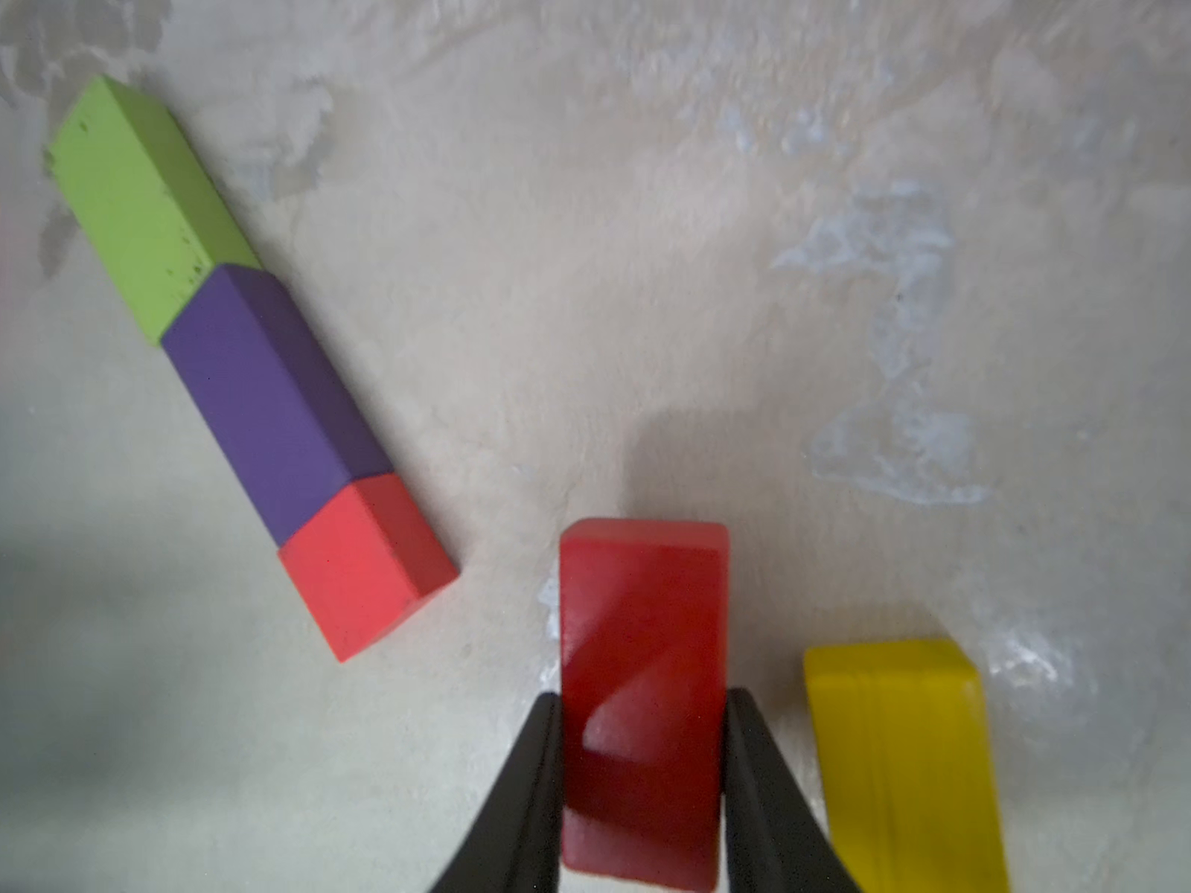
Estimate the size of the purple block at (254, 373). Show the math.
Real span ≈ 6.0 cm
Edge pixels: (201, 286), (331, 498)
Apparent span = √((331 − 201)² + (498 − 286)²) = 249 px
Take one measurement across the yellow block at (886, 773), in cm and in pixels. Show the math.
Real span ≈ 2.9 cm
Edge pixels: (823, 782), (990, 759)
Apparent span = √((990 − 823)² + (782 − 759)²) = 169 px
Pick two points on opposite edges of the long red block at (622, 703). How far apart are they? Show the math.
Real span ≈ 2.9 cm
Edge pixels: (562, 702), (722, 706)
Apparent span = √((722 − 562)² + (706 − 702)²) = 160 px
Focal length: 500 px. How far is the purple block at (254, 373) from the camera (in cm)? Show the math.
Depth = focal length × real span ÷ apparent span = 500 × 6.0 ÷ 249 = 12.0 cm
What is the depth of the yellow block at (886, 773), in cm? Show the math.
Depth = focal length × real span ÷ apparent span = 500 × 2.9 ÷ 169 = 8.6 cm
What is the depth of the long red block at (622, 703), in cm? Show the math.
Depth = focal length × real span ÷ apparent span = 500 × 2.9 ÷ 160 = 9.1 cm
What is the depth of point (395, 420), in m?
0.130
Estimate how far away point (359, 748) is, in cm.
14.0
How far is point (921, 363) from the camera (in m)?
0.097
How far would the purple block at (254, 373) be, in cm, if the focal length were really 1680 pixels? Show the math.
Depth = focal length × real span ÷ apparent span = 1680 × 6.0 ÷ 249 = 40.5 cm
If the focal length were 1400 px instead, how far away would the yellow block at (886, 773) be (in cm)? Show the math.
Depth = focal length × real span ÷ apparent span = 1400 × 2.9 ÷ 169 = 24.0 cm
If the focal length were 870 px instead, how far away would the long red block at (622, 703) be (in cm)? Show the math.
Depth = focal length × real span ÷ apparent span = 870 × 2.9 ÷ 160 = 15.8 cm
